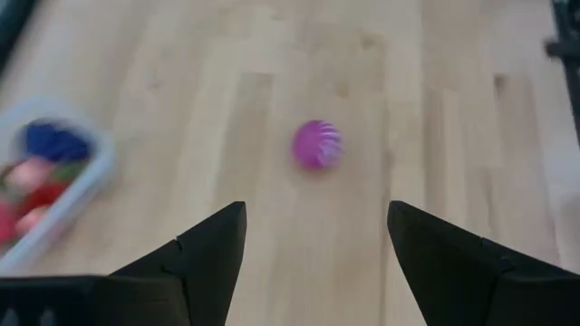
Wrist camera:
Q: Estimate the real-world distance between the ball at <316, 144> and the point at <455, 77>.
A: 225 mm.
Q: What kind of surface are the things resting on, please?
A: They are resting on a light-colored wooden surface.
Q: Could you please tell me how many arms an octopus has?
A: An octopus has eight arms.
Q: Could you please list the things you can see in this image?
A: Round purple object, white container of colorful items, black gripper fingers
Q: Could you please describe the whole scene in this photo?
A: A small, round purple object sits on a light wooden surface, with two black gripper fingers reaching in from the bottom. At the left edge is a white container holding blurry items in blue, pink, red and green. The picture is somewhat out of focus.
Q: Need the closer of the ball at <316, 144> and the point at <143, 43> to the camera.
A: The ball at <316, 144>.
